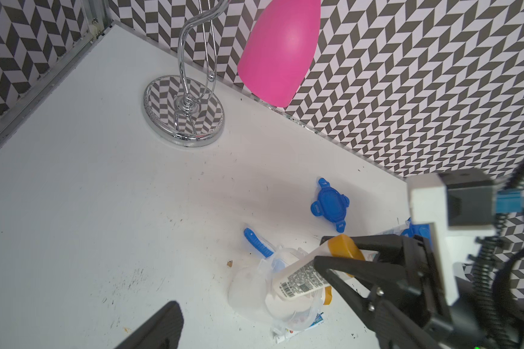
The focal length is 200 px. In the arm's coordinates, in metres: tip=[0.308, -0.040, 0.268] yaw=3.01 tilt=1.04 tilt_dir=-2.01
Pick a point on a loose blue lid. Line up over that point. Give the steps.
Loose blue lid: at (329, 204)
Spot straight below the gripper: (190, 307)
Offset right in the image ~ 0.285 m
Offset up in the image ~ 0.207 m
Image right, in the arm's axes = (cos(yaw), sin(yaw)) = (cos(3.01), sin(3.01)) = (-0.991, 0.131)
Image up, in the arm's axes = (-sin(yaw), cos(yaw)) = (-0.131, -0.991)
Move = offset right * image right + offset up * image up = 0.285 * (-0.991, 0.131) + 0.207 * (-0.131, -0.991) = (-0.310, -0.168) m
New position = tip + move = (0.308, -0.040) + (-0.310, -0.168) = (-0.002, -0.208) m
Distance to move = sqrt((-0.310)**2 + (-0.168)**2) = 0.353 m
Lined up before the move (within 0.02 m)? 0.353 >= 0.02, so no
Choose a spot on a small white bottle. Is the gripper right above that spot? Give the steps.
Small white bottle: at (300, 277)
Spot straight below the gripper: (190, 307)
Offset right in the image ~ 0.091 m
Offset up in the image ~ 0.027 m
Image right, in the arm's axes = (cos(yaw), sin(yaw)) = (cos(3.01), sin(3.01)) = (-0.991, 0.131)
Image up, in the arm's axes = (-sin(yaw), cos(yaw)) = (-0.131, -0.991)
Move = offset right * image right + offset up * image up = 0.091 * (-0.991, 0.131) + 0.027 * (-0.131, -0.991) = (-0.094, -0.015) m
New position = tip + move = (0.308, -0.040) + (-0.094, -0.015) = (0.214, -0.055) m
Distance to move = sqrt((-0.094)**2 + (-0.015)**2) = 0.095 m
Lined up (within 0.02 m)? 0.095 >= 0.02, so no
